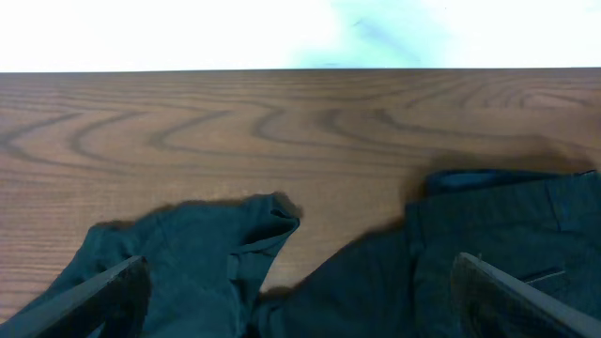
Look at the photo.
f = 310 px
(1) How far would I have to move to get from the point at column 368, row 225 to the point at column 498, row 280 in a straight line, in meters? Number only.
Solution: 0.305
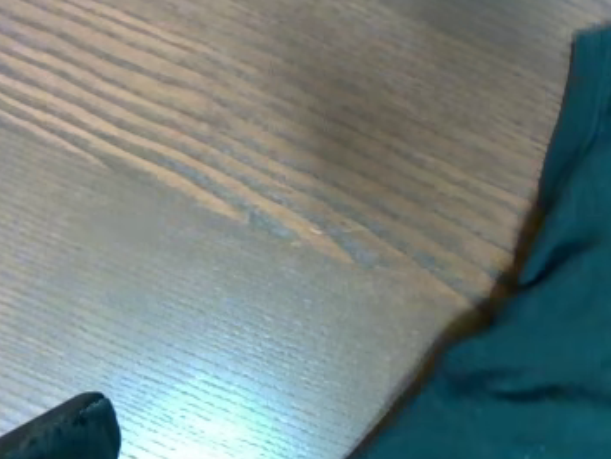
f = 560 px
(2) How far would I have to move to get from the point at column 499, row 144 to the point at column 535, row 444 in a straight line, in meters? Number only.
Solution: 0.165
